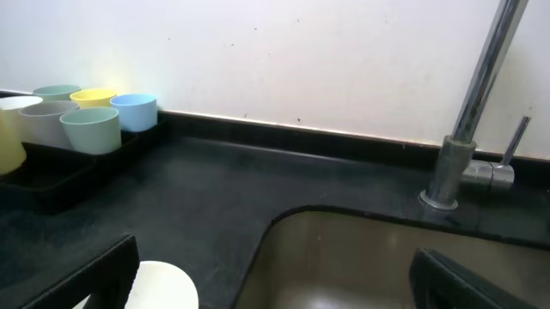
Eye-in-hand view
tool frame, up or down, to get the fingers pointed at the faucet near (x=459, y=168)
down
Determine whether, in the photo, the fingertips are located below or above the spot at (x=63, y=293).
above
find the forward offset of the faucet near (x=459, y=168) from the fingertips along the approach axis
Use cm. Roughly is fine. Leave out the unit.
23
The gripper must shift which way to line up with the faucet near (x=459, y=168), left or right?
right
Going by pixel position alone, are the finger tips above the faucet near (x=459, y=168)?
no
